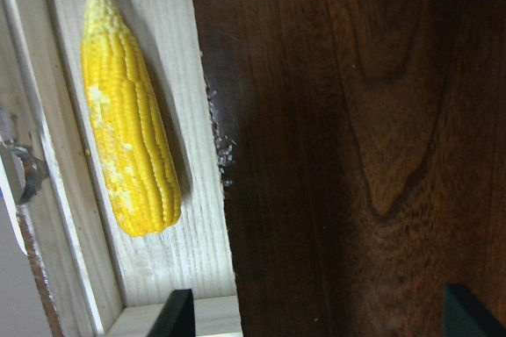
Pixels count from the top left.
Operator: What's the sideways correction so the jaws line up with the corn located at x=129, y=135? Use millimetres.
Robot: left by 121
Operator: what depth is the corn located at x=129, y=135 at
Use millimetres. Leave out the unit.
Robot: 286
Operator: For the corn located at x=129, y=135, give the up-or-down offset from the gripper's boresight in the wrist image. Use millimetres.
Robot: up by 53
